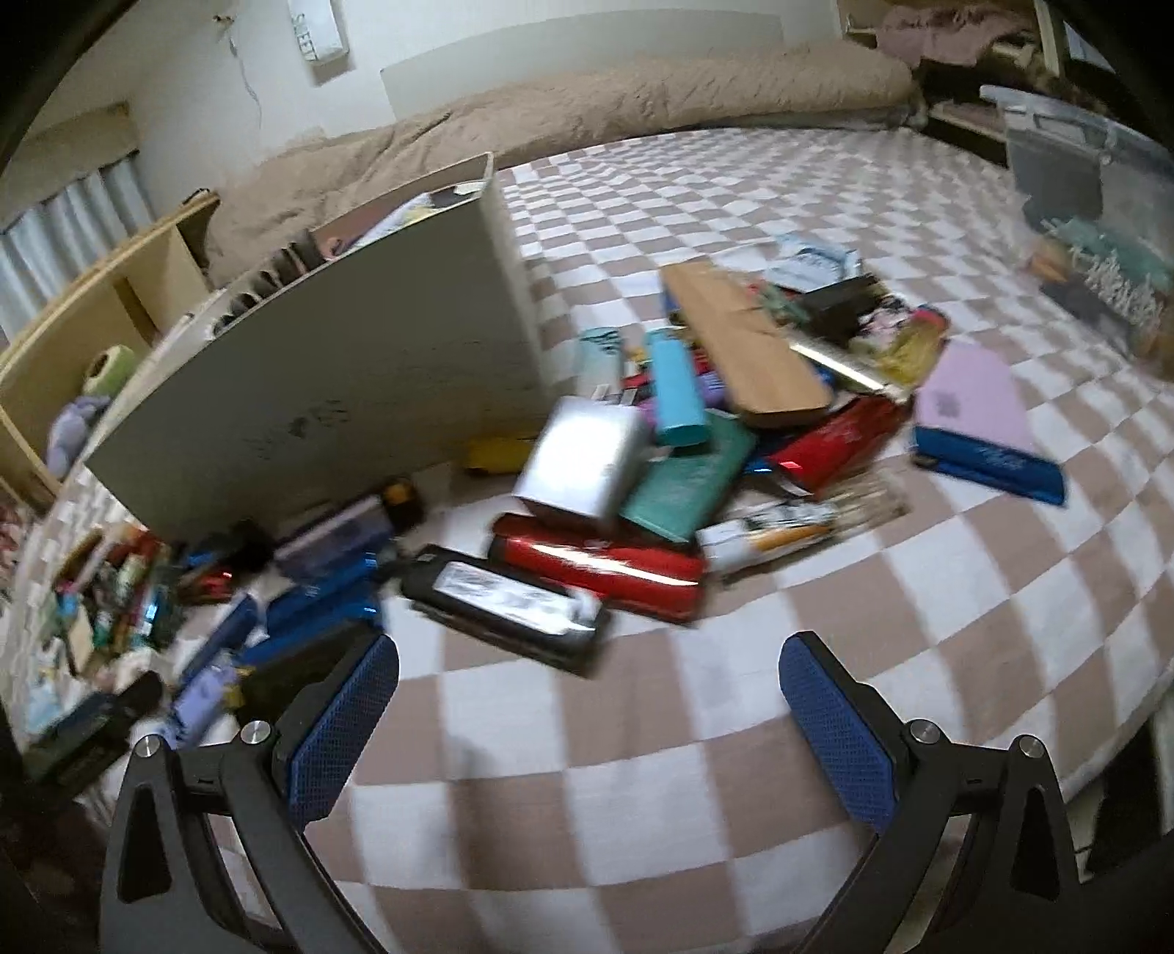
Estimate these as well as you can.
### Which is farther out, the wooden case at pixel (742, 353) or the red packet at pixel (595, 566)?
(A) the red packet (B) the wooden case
B

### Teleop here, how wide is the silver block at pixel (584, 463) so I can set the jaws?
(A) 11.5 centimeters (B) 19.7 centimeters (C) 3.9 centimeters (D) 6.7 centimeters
C

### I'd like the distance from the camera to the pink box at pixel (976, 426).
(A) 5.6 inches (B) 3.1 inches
A

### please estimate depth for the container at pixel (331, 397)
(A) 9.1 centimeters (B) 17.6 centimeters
B

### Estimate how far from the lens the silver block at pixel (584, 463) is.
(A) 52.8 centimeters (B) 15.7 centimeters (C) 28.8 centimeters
B

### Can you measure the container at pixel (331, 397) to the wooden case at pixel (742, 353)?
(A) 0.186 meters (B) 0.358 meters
A

